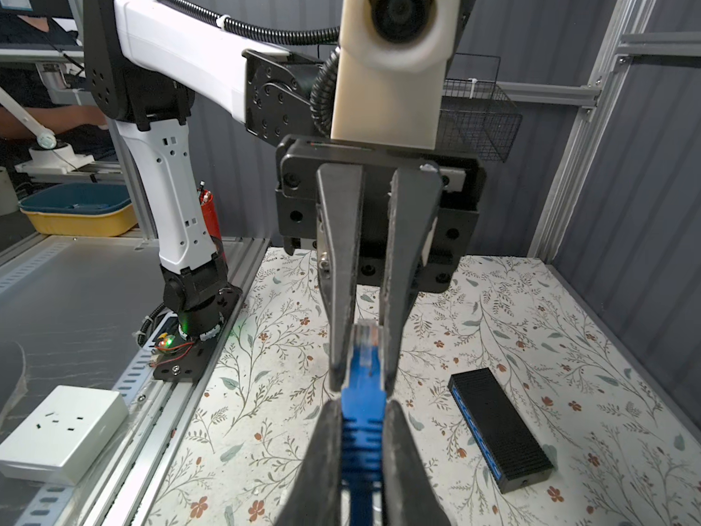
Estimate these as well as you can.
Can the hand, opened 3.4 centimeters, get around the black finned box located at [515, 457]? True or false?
false
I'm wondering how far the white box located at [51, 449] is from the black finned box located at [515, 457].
approximately 536 millimeters
